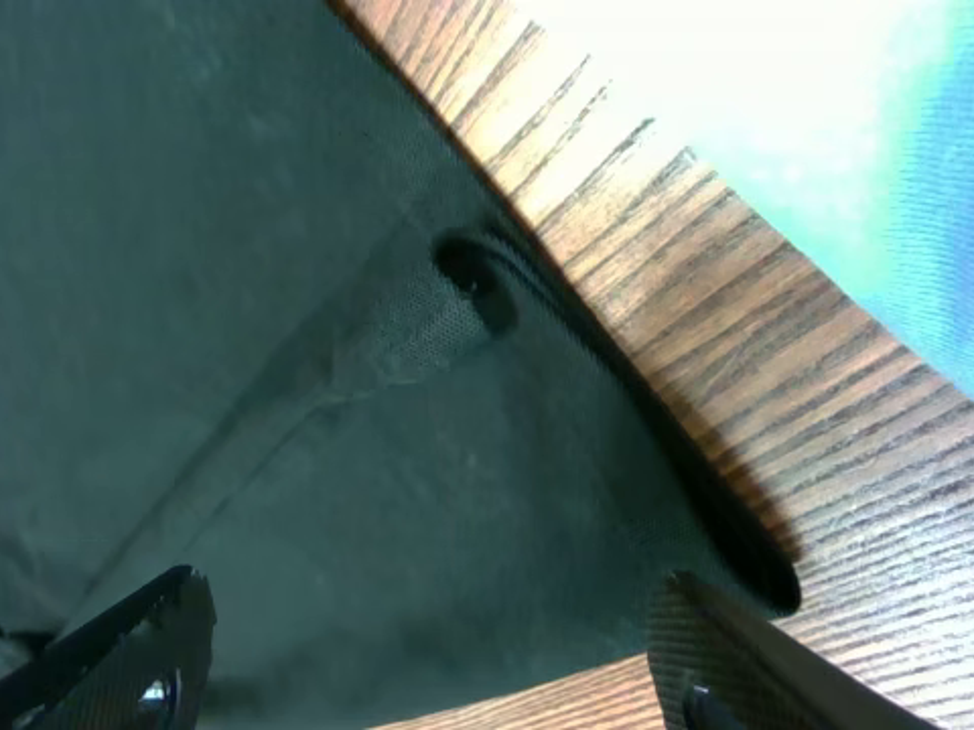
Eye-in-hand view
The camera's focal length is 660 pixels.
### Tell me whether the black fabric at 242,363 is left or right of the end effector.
left

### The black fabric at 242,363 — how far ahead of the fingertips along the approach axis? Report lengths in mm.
119

